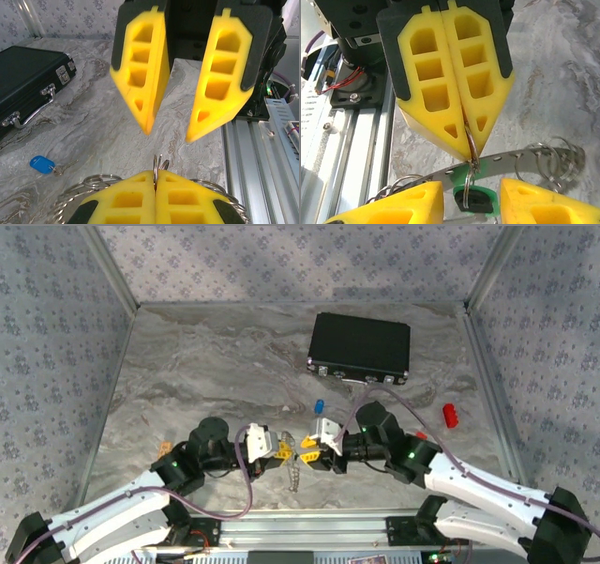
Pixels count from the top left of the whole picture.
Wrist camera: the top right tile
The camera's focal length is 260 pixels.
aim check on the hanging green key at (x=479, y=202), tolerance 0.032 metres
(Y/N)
Y
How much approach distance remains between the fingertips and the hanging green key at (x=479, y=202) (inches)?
0.5 inches
